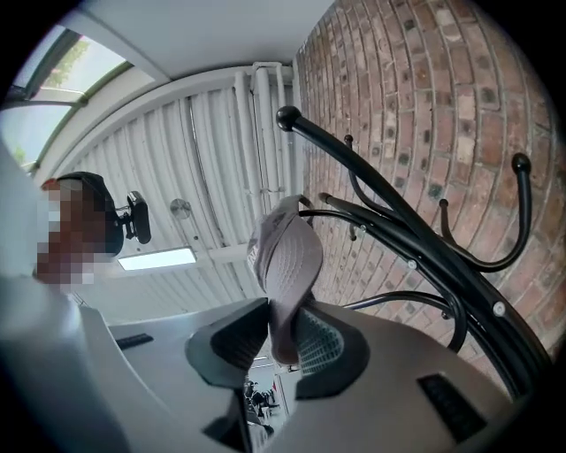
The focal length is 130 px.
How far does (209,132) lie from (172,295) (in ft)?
9.58

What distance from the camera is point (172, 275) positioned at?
1.88 m

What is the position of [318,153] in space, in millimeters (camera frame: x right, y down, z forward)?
(267, -526, 824)

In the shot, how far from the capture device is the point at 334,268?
0.89m

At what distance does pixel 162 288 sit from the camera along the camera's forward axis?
1995 millimetres

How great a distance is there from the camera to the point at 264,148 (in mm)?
973

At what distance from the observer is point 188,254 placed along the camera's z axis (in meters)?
1.29

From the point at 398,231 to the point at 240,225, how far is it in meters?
1.71

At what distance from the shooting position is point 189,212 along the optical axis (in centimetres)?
108.5

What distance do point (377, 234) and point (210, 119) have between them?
5.451 feet

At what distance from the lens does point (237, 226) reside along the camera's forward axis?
1712 mm

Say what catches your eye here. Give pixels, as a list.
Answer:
- brim (287, 257)

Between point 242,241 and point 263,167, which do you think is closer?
point 263,167

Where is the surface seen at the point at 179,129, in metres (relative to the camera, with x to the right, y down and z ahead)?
(-1.066, -1.067, 1.015)

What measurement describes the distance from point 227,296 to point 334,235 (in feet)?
8.07

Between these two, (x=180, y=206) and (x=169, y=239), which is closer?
(x=180, y=206)

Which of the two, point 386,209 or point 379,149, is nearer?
point 386,209

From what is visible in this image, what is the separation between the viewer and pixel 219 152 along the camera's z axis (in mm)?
1237
